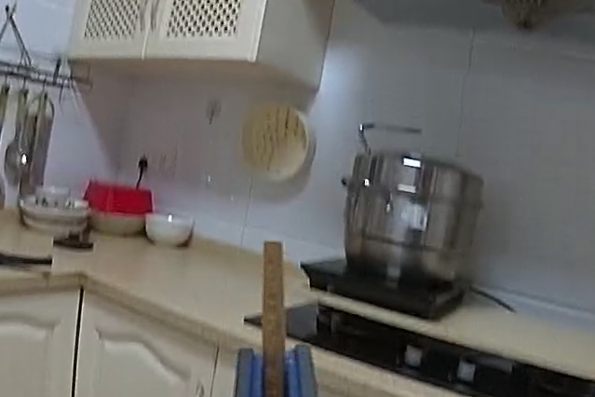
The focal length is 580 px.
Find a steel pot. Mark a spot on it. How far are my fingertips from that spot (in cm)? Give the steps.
Where the fingertips would meet: pixel (267, 371), depth ≈ 13.1 cm
Steel pot: pixel (410, 206), depth ≈ 105.8 cm
Ahead = object depth - fingertip depth = 105.8 - 13.1 = 92.7 cm
Right of the fingertips ≈ 26.7 cm
Down from the fingertips ≈ -6.4 cm
Total distance = sqrt(ahead^2 + right^2 + down^2) = sqrt(92.7^2 + 26.7^2 + (-6.4)^2) = 96.7 cm
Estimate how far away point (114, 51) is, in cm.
159.7
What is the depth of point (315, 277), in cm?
109.7
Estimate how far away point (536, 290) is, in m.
1.27
